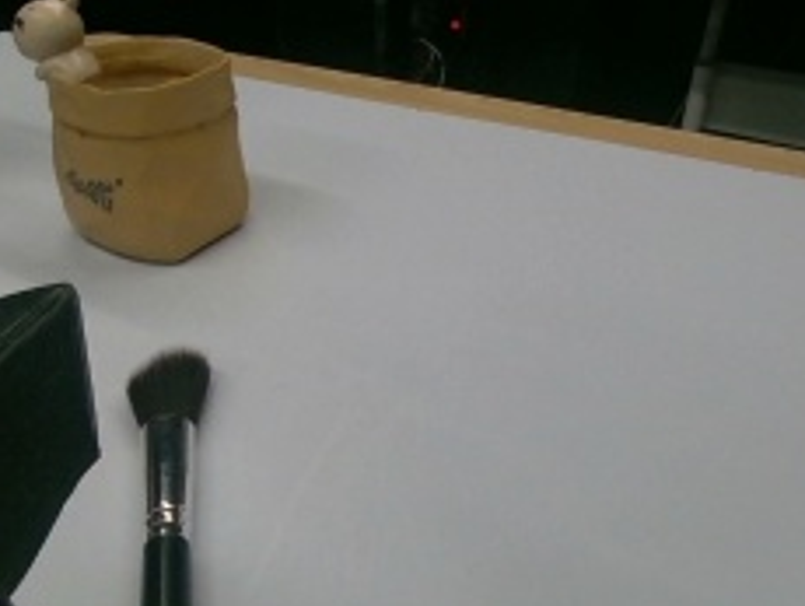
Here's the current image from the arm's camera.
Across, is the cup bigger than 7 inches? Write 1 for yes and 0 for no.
0

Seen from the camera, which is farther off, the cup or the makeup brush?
The cup, it's more distant.

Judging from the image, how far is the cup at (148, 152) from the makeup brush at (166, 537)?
~6.4 inches

